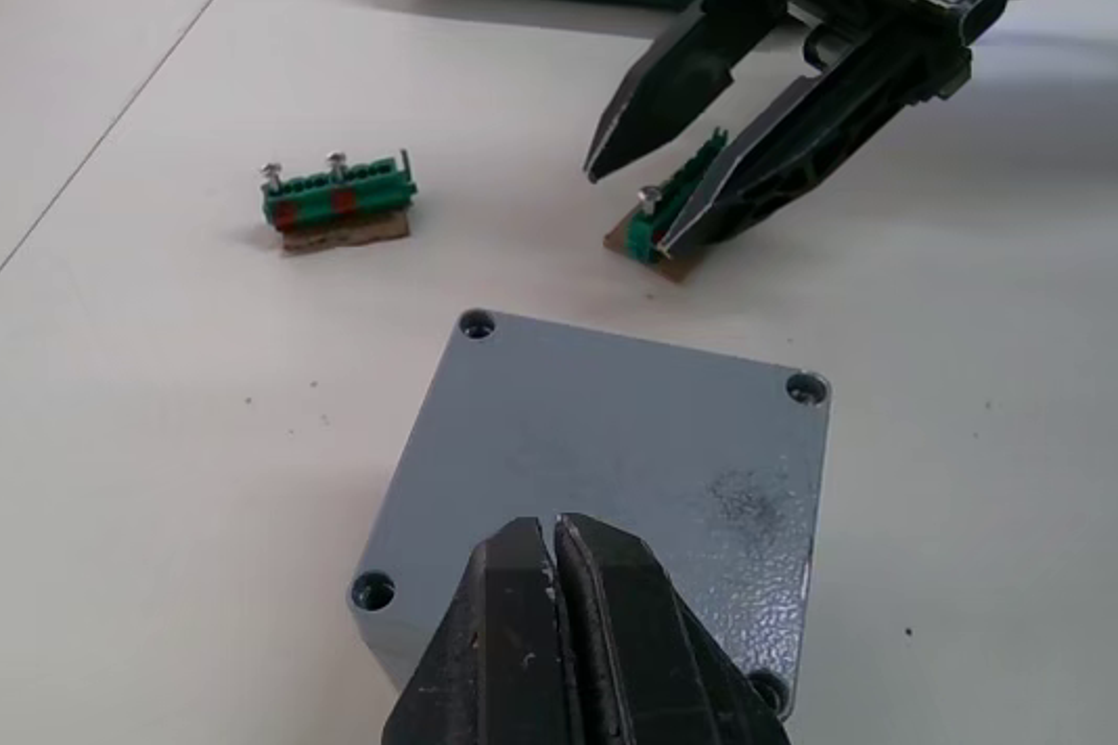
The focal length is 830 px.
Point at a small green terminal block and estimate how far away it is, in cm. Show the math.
Location: (377, 187)
Edge pixels: (264, 200), (410, 175)
Size in pixels = sqrt((410 - 264)^2 + (200 - 175)^2) = 148 px
Actual size: about 4.7 cm
Distance from the camera = focal length * actual size / size in pixels = 830 * 4.7 / 148 = 26.4 cm
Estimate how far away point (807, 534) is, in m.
0.140
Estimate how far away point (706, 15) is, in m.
0.226
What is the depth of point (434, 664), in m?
0.069
